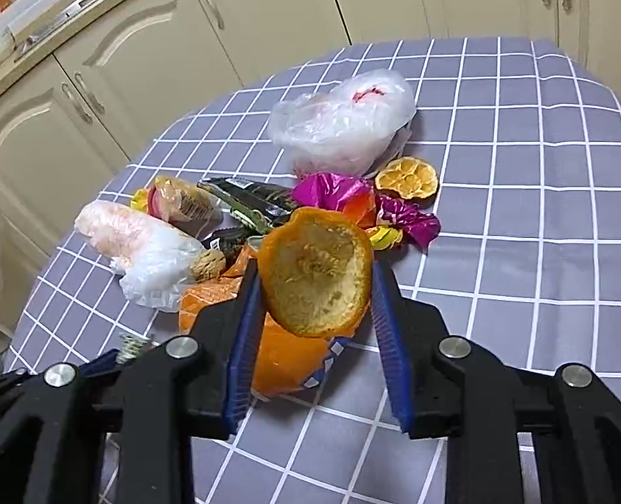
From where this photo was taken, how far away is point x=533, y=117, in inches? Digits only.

9.9

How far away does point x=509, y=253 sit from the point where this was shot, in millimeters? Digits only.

210

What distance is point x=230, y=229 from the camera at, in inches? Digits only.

11.2

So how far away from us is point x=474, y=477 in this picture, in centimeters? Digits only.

5.2

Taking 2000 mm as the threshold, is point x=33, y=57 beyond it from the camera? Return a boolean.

false

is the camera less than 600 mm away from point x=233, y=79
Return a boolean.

false

